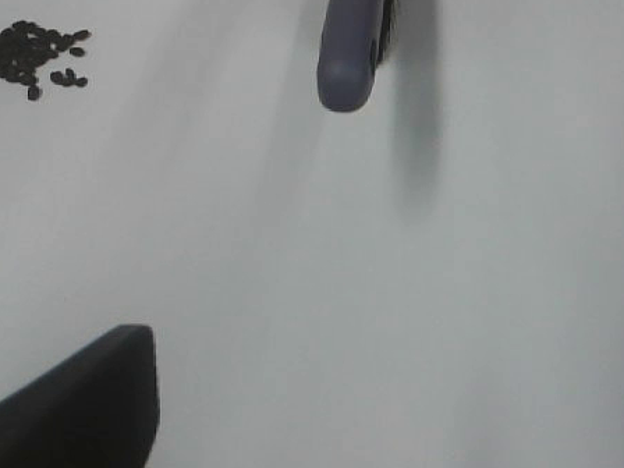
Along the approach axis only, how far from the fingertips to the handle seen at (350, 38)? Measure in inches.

~9.5 in

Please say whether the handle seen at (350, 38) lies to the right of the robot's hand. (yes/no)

no

